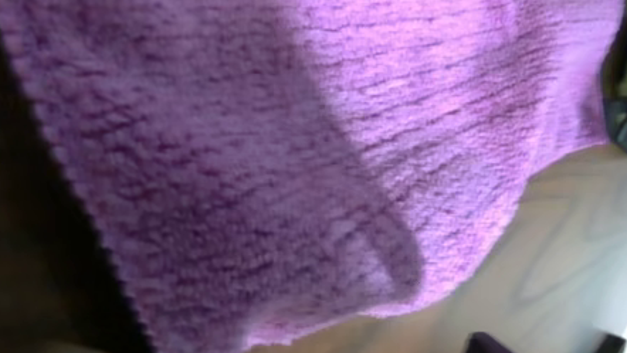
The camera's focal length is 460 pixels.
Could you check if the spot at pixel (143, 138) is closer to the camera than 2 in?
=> no
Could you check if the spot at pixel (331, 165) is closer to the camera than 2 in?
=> no
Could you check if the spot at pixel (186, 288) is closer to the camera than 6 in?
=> yes
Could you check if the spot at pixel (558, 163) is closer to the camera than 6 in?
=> no
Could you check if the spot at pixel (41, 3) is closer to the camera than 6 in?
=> yes
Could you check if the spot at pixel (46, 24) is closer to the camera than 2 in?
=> no
